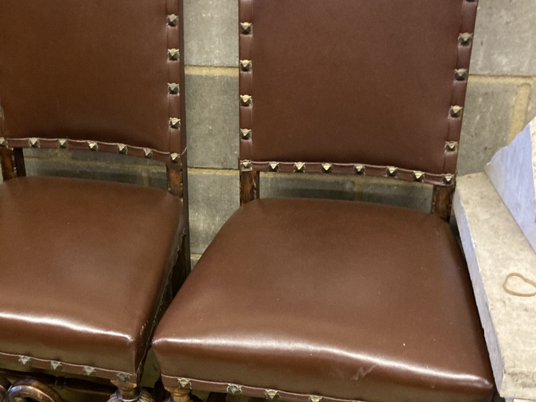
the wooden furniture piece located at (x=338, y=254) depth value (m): 1.59
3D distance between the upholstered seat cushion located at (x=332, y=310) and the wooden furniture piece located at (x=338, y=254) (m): 0.14
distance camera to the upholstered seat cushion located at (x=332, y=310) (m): 1.47
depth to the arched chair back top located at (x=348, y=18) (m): 1.63
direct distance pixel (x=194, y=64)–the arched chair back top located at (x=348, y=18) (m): 0.34
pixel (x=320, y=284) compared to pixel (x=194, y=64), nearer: pixel (x=320, y=284)
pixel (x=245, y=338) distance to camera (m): 1.46
